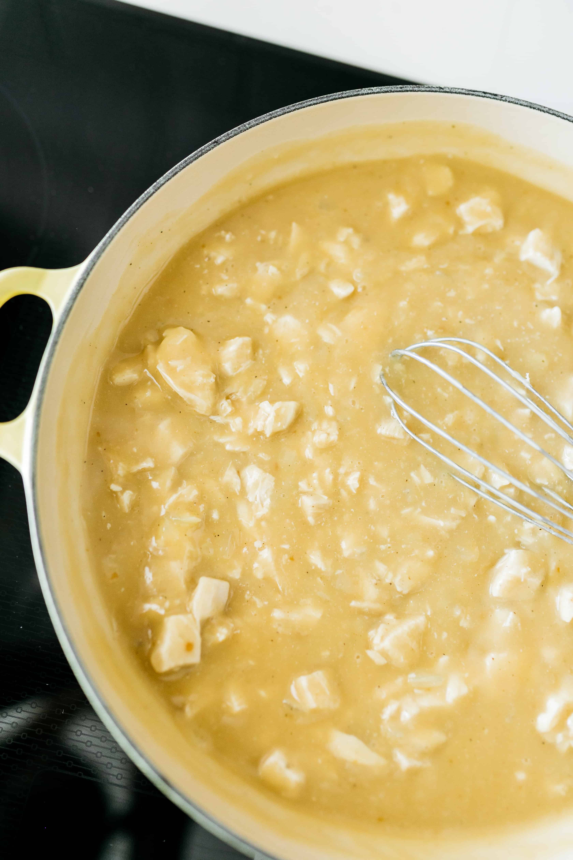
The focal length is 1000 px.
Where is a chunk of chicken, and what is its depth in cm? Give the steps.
Position in the image: (187, 368)
Opposite edges: (168, 328), (209, 414)
Size in pixels = √((209 − 168)² + (414 − 328)²) = 95 px
True size ≈ 3.6 cm
Depth = focal length × true size ÷ size in pixels = 1000 × 3.6 ÷ 95 = 37.9 cm
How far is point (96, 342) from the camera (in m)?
0.390
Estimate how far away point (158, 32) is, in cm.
40.6
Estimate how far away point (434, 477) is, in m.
0.391
